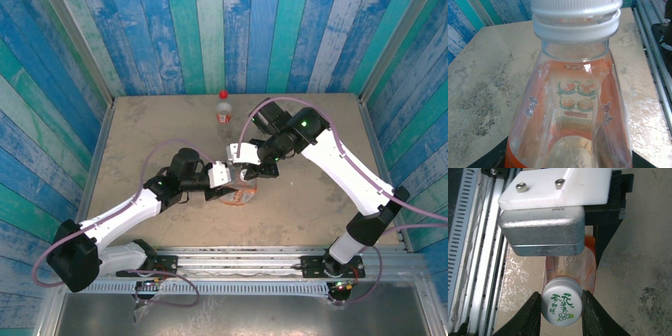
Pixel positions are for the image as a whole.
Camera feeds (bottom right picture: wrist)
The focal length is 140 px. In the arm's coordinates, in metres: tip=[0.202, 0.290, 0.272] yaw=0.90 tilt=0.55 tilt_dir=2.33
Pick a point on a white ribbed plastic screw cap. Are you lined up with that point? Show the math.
White ribbed plastic screw cap: pixel (561, 305)
Going straight down, the gripper lands at: (562, 298)
Gap right in the image ≈ -0.001 m
Gap up in the image ≈ -0.003 m
Image right, in the arm's axes = (cos(yaw), sin(yaw)) = (cos(0.90), sin(0.90)) = (0.622, 0.783)
Image up, in the arm's axes = (-sin(yaw), cos(yaw)) = (-0.783, 0.622)
Move = gap right * image right + gap up * image up = -0.001 * (0.622, 0.783) + (-0.003) * (-0.783, 0.622) = (0.002, -0.003) m
New position = tip + move = (0.202, 0.290) + (0.002, -0.003) = (0.204, 0.287) m
Distance to move = sqrt(0.002^2 + (-0.003)^2) = 0.004 m
Lined up (within 0.02 m)? 0.004 < 0.02, so yes
